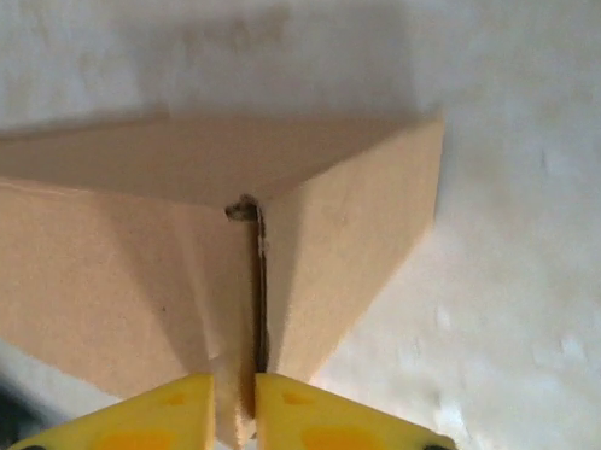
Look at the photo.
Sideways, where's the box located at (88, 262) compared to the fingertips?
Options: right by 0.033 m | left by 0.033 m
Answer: left by 0.033 m
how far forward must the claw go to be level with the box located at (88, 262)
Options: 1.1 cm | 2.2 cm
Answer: 2.2 cm
